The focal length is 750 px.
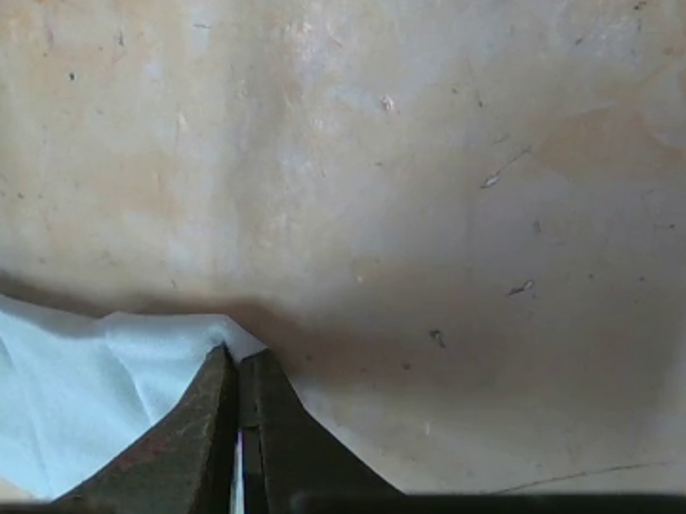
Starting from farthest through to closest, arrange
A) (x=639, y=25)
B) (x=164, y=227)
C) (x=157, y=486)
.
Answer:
(x=164, y=227) → (x=639, y=25) → (x=157, y=486)

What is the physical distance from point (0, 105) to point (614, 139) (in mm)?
129

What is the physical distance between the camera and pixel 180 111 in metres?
0.140

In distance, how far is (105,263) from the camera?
16.4cm

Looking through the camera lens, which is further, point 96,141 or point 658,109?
point 96,141

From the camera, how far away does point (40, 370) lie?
0.183 meters

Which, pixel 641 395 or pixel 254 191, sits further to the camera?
pixel 254 191

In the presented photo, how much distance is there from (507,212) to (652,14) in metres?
0.033

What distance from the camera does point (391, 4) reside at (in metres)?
0.115

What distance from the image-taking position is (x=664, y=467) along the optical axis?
119 millimetres

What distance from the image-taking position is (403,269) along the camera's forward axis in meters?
0.129

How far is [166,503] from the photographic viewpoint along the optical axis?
0.238 feet

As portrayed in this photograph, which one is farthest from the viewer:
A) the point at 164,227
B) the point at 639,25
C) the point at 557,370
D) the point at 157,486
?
the point at 164,227

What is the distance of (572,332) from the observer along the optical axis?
0.119 meters

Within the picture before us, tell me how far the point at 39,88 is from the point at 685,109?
124mm

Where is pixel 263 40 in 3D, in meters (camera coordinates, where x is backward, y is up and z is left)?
(-0.127, 0.037, 0.014)

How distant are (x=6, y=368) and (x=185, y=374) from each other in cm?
6.5

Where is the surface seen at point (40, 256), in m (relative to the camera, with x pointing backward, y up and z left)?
(-0.174, 0.000, 0.073)

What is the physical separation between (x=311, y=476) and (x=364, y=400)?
5.9 centimetres

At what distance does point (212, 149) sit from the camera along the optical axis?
13.9cm

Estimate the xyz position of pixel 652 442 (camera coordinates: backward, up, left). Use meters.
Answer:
(-0.119, -0.028, -0.047)

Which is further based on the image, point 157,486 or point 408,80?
point 408,80
